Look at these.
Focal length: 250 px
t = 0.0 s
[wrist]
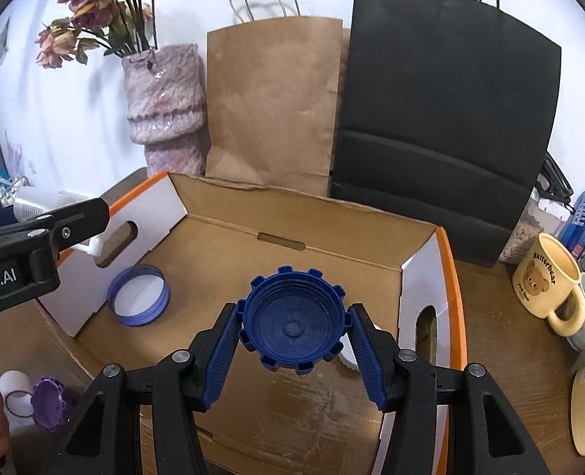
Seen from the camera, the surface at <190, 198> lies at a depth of 0.294m.
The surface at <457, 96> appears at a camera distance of 0.177m.
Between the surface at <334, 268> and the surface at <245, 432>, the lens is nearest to the surface at <245, 432>.
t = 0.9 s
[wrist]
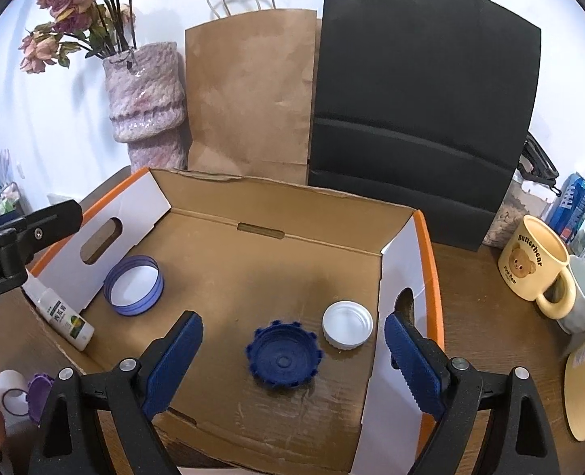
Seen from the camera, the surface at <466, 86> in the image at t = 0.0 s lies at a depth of 0.167m.
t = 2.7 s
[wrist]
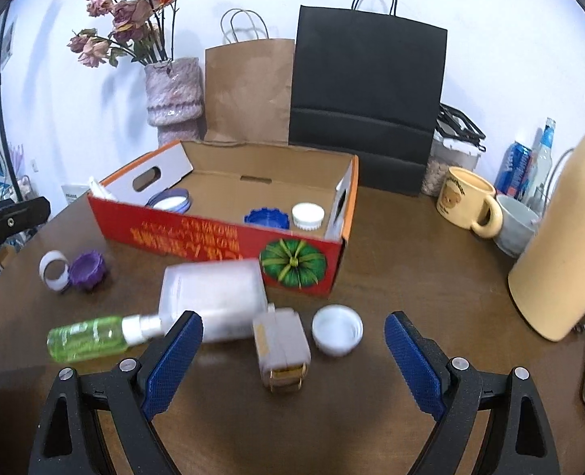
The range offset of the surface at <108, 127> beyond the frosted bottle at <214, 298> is 0.417m.
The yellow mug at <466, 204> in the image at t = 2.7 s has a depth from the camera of 0.321m.
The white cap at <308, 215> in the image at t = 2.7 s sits 0.307m from the camera.
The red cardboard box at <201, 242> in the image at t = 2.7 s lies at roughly 0.223m from the camera.
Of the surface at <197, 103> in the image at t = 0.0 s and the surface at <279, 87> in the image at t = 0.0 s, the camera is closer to the surface at <279, 87> in the image at t = 0.0 s.
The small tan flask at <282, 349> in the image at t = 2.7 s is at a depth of 0.144m.
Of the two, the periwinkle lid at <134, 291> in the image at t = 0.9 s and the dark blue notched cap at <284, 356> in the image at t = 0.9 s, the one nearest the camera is the dark blue notched cap.
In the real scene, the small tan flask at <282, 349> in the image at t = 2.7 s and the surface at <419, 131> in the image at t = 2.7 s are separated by 0.390m, point to point.
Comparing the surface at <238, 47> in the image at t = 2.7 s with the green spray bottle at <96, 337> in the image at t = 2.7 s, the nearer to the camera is the green spray bottle at <96, 337> in the image at t = 2.7 s.
